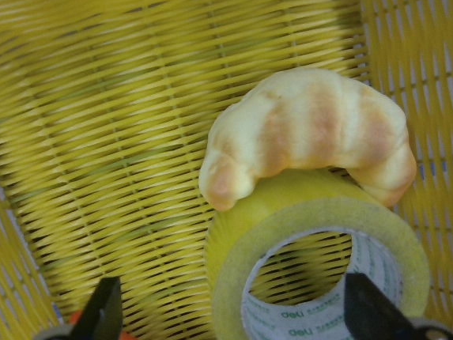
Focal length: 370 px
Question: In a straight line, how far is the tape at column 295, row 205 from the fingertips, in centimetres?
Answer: 4.5 centimetres

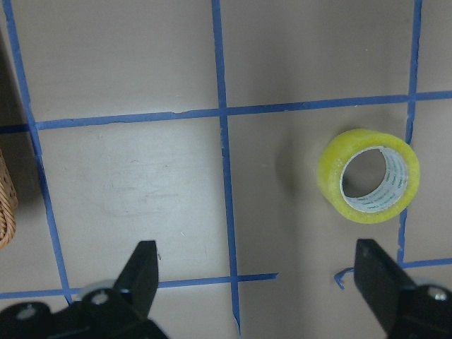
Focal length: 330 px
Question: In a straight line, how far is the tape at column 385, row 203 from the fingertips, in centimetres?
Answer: 30.3 centimetres

